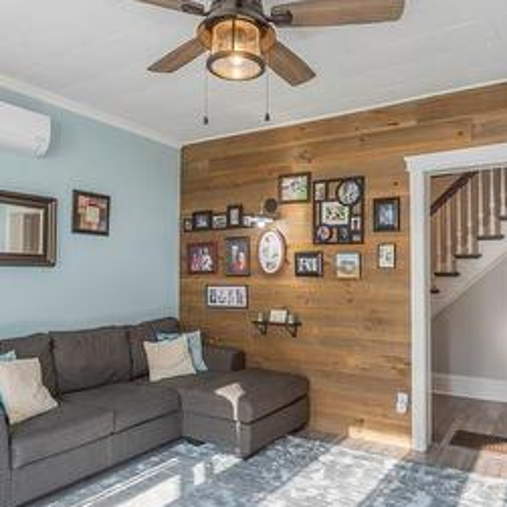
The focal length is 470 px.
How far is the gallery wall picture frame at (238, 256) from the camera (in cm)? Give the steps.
Endpoints: (237, 236), (237, 276)
Actual size ≈ 37.0 cm
Size in pixels = 276 - 236 = 40 px
Distance = focal length · actual size / size in pixels = 470 · 37.0 / 40 = 434.8 cm
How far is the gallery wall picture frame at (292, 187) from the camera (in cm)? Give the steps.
Endpoints: (277, 187), (311, 187)
Actual size ≈ 28.7 cm
Size in pixels = 311 - 277 = 34 px
Distance = focal length · actual size / size in pixels = 470 · 28.7 / 34 = 396.7 cm
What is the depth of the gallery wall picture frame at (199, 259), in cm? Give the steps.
Endpoints: (201, 241), (201, 274)
Actual size ≈ 31.7 cm
Size in pixels = 274 - 241 = 33 px
Distance = focal length · actual size / size in pixels = 470 · 31.7 / 33 = 451.5 cm
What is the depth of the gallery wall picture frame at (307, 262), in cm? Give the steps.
Endpoints: (294, 264), (323, 264)
Actual size ≈ 25.1 cm
Size in pixels = 323 - 294 = 29 px
Distance = focal length · actual size / size in pixels = 470 · 25.1 / 29 = 406.8 cm
